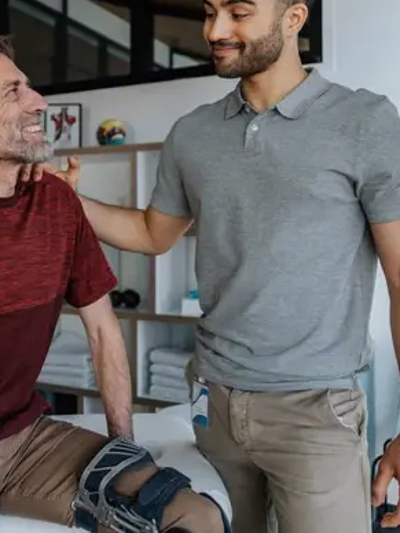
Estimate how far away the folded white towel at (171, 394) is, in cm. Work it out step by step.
Endpoints: (148, 391), (189, 398)
Real span ≈ 18.4 cm
Span in pixels = sqrt((189 - 148)^2 + (398 - 391)^2) = 42 px
Focal length ≈ 720 px
Distance = focal length * real span / span in pixels = 720 * 18.4 / 42 = 315.4 cm
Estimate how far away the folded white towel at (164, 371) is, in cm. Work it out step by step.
Endpoints: (148, 367), (185, 374)
Real span ≈ 16.7 cm
Span in pixels = sqrt((185 - 148)^2 + (374 - 367)^2) = 38 px
Distance = focal length * real span / span in pixels = 720 * 16.7 / 38 = 316.4 cm
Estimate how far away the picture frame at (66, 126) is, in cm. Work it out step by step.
Endpoints: (64, 102), (64, 148)
Real span ≈ 23.8 cm
Span in pixels = 148 - 102 = 46 px
Distance = focal length * real span / span in pixels = 720 * 23.8 / 46 = 372.5 cm
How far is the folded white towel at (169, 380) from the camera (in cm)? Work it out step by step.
Endpoints: (149, 379), (188, 384)
Real span ≈ 17.5 cm
Span in pixels = sqrt((188 - 149)^2 + (384 - 379)^2) = 39 px
Distance = focal length * real span / span in pixels = 720 * 17.5 / 39 = 323.1 cm
